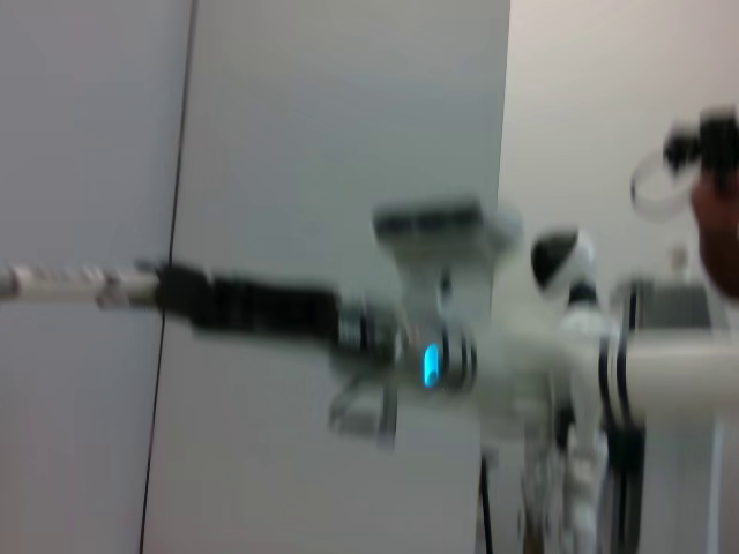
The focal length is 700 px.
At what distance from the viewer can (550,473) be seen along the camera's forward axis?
2311 mm

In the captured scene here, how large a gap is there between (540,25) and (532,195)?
63.2 centimetres

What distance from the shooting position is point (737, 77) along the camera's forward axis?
248.0cm

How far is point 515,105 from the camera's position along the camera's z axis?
2.595 m

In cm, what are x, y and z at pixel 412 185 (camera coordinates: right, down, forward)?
(6.0, -11.4, 84.0)

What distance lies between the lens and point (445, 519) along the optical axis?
81.7 centimetres

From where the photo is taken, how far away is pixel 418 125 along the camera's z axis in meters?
0.843

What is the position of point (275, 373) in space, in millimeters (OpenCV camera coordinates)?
(-106, 114, 859)

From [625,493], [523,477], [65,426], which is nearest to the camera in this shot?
[65,426]

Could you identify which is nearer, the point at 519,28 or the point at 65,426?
the point at 65,426

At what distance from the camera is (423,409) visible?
32.48 inches

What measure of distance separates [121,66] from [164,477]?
48.8 cm

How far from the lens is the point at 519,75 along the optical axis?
2.601 meters

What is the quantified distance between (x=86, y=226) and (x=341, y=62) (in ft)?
1.248

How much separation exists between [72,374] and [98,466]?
123mm

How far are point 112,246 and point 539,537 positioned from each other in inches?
79.50

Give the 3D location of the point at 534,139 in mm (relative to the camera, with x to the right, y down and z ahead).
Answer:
(626, -517, 2579)

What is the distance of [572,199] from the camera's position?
255.0cm

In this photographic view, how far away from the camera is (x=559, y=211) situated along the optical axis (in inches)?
100.55

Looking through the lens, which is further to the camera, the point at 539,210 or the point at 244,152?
the point at 539,210

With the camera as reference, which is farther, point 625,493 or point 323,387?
point 625,493

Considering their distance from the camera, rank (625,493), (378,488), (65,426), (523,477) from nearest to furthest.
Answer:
1. (65,426)
2. (378,488)
3. (625,493)
4. (523,477)

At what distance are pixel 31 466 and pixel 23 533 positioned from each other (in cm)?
5.7
